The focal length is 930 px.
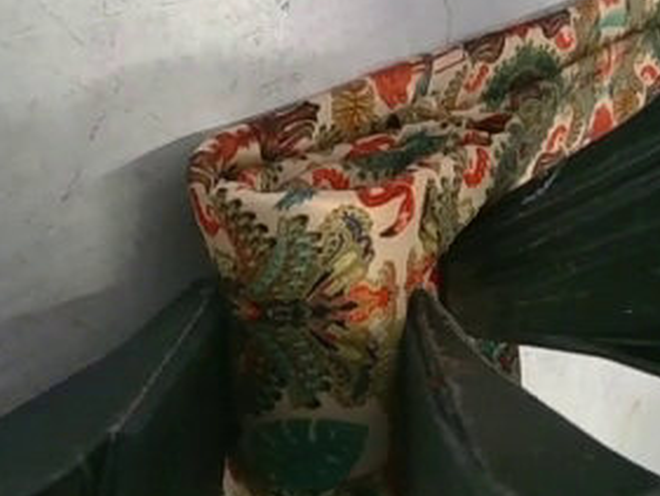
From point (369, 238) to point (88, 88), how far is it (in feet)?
0.146

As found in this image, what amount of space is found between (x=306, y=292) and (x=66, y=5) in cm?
4.9

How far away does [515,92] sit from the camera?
0.210 metres

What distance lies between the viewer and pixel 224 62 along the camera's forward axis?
147 mm

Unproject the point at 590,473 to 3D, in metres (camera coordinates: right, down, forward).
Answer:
(0.021, 0.018, 0.076)

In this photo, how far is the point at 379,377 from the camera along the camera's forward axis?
125mm

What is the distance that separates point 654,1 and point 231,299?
0.672 feet

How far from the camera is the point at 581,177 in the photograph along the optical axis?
5.84 inches

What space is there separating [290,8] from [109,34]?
1.54 inches

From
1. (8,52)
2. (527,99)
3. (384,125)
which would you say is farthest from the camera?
(527,99)

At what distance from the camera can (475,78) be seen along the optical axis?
200 mm

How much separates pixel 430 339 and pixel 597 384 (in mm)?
238

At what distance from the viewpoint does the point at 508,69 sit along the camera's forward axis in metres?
0.211

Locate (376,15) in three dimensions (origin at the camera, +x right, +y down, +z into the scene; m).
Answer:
(0.009, -0.045, 0.178)

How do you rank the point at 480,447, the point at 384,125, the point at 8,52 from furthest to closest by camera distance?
the point at 384,125 → the point at 8,52 → the point at 480,447

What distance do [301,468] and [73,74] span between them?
61 mm

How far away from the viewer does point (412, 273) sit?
0.128m

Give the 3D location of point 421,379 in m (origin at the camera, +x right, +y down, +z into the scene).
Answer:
(0.011, 0.016, 0.111)

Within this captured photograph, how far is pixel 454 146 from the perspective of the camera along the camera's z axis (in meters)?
0.152

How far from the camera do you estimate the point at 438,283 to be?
6.33 inches

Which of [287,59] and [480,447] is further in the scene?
[287,59]

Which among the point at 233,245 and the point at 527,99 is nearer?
the point at 233,245

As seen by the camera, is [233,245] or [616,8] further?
[616,8]
